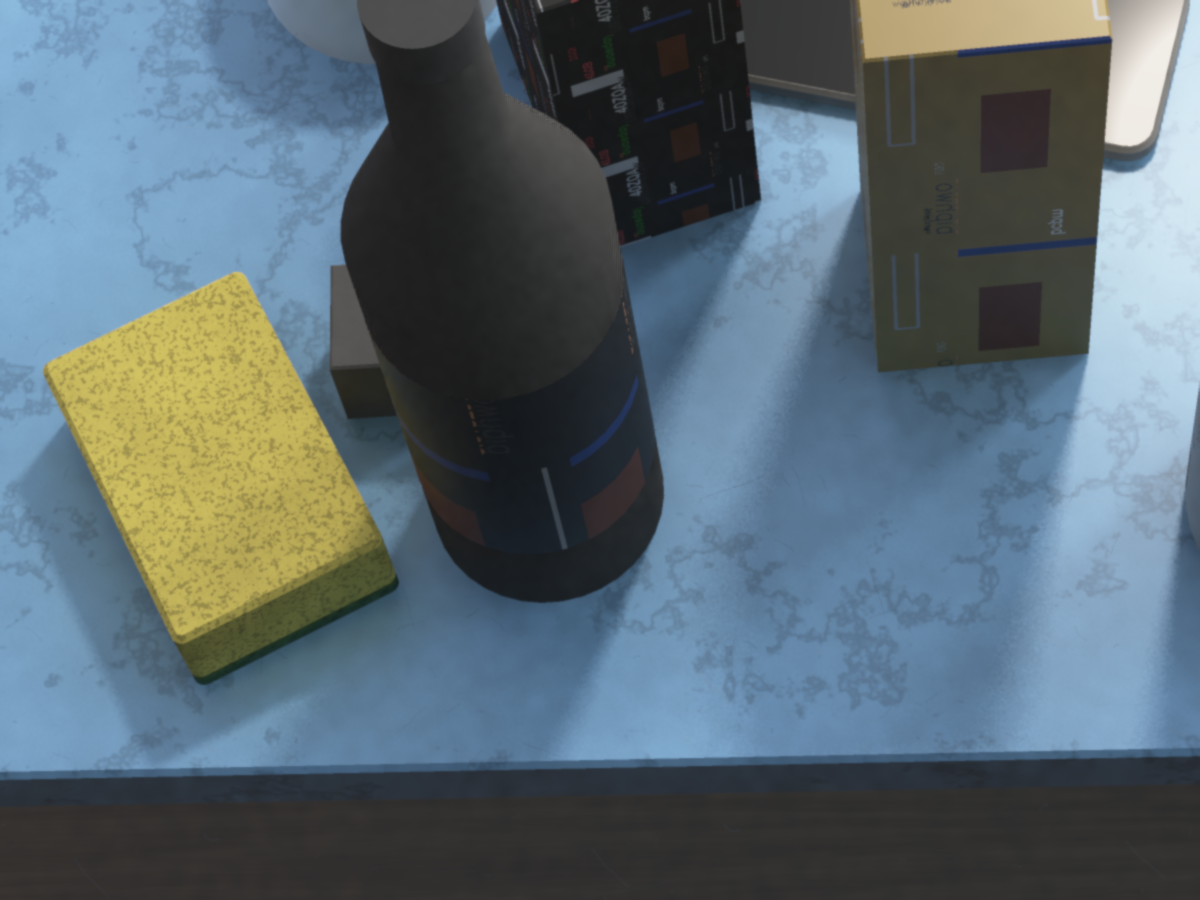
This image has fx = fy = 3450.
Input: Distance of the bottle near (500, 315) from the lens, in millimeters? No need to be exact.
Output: ~936 millimetres
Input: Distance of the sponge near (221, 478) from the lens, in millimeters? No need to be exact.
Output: ~1095 millimetres
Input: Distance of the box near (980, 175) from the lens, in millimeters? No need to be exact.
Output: ~1017 millimetres
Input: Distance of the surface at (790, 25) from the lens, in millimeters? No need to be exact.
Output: ~1182 millimetres
